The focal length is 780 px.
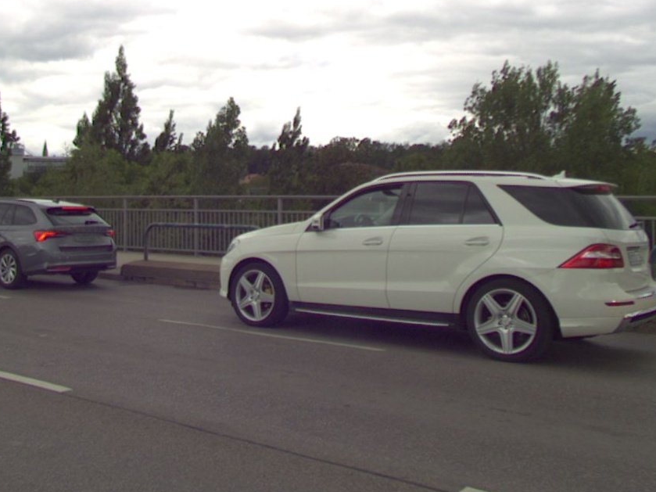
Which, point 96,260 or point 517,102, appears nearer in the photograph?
point 96,260

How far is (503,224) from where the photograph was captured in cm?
758

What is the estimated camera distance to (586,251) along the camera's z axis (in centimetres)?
719

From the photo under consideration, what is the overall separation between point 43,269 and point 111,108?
2418 cm

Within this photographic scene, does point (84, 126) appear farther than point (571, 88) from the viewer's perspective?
No

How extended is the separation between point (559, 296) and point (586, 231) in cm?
60

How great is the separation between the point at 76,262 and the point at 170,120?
33.6 meters

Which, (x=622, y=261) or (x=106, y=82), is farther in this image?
(x=106, y=82)

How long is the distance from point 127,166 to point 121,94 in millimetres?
5311

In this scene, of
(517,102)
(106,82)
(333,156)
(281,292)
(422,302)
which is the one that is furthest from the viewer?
(517,102)

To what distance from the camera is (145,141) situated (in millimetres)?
34780

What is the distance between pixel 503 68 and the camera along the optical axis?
76657 mm

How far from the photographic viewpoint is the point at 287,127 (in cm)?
4431

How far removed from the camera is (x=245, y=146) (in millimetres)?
29729

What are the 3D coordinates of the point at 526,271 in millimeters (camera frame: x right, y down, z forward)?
(1724, 198, 7364)

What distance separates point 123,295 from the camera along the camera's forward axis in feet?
39.3

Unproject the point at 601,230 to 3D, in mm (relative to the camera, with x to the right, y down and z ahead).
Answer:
(2326, -154, 7238)

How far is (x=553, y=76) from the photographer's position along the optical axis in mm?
72750

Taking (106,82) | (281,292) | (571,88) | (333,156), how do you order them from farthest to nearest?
(571,88)
(333,156)
(106,82)
(281,292)

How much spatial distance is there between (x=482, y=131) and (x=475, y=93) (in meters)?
4.17

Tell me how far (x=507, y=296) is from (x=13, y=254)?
795cm

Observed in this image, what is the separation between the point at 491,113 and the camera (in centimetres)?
7584

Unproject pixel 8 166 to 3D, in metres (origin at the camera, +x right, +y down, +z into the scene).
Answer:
(-15.22, -3.60, 35.25)
